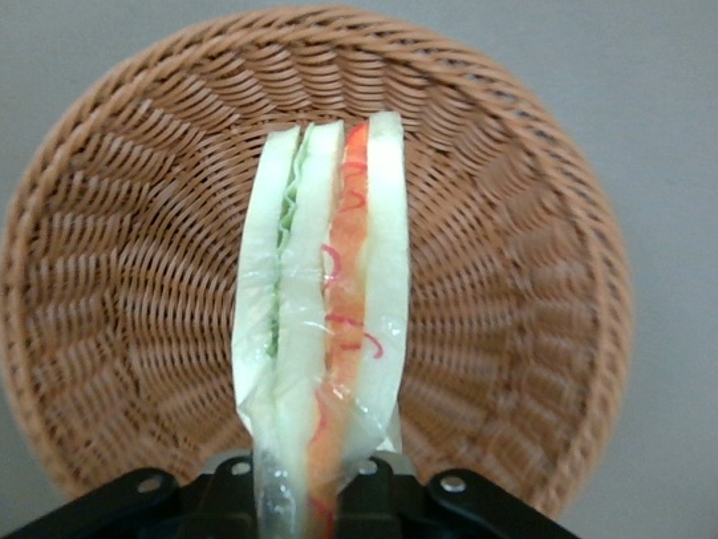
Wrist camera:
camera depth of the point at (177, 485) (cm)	11.5
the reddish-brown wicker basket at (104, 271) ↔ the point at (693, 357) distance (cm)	32.9
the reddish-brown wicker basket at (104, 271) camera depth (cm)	26.9
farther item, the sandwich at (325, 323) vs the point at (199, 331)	point at (199, 331)
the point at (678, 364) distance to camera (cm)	29.3
